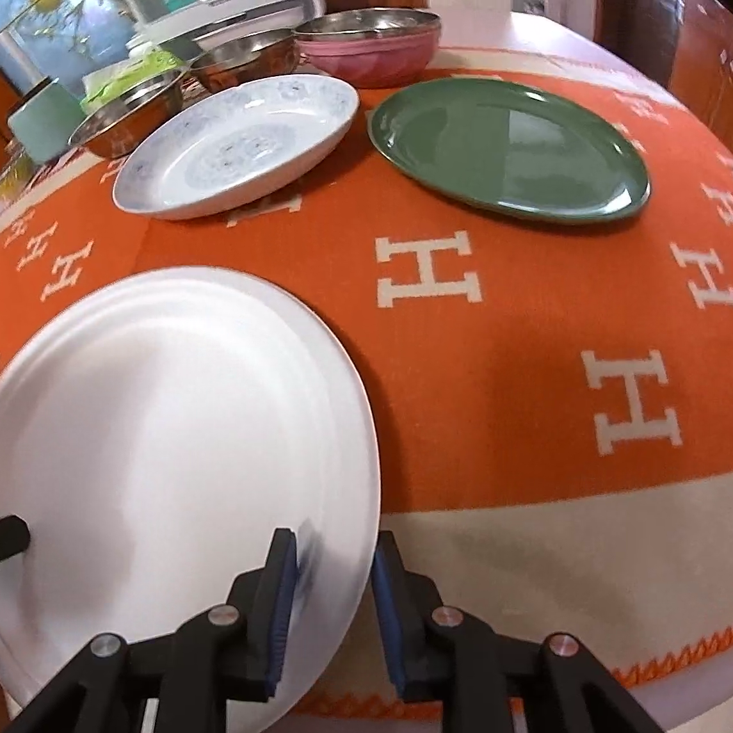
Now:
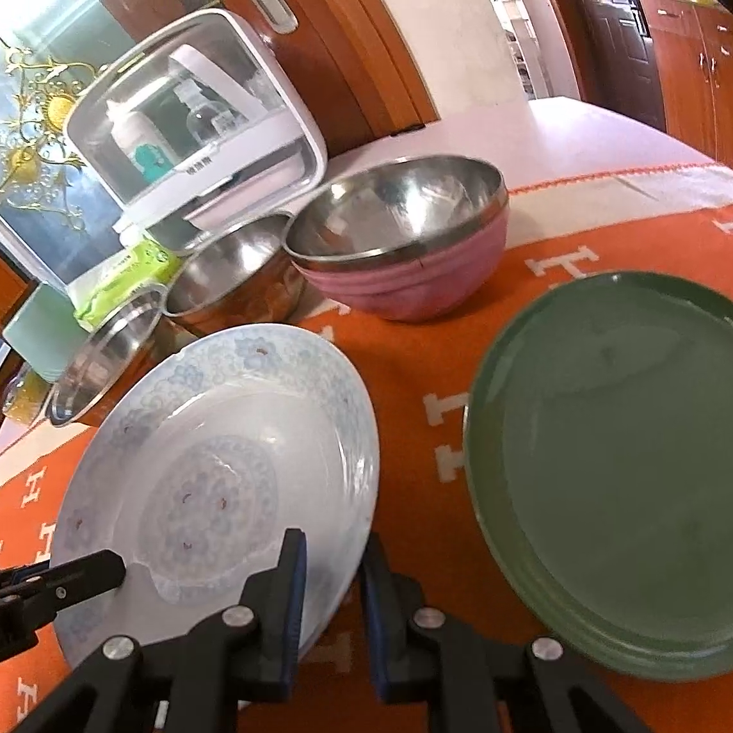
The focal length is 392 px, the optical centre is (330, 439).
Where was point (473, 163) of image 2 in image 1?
[425, 13]
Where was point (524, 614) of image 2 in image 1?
[415, 181]
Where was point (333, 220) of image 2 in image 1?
[325, 30]
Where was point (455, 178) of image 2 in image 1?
[412, 20]
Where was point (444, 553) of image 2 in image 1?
[366, 159]
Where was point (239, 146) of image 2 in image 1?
out of view
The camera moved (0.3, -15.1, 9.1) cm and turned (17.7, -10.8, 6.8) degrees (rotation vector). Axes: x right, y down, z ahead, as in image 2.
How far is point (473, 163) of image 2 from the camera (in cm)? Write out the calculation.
Match in image 1: (425, 13)
Lens distortion: too large to triangulate
Depth by eye ≈ 16.6 cm
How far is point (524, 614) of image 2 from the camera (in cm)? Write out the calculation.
Match in image 1: (415, 181)
Lens distortion: too large to triangulate
Depth by eye ≈ 11.5 cm
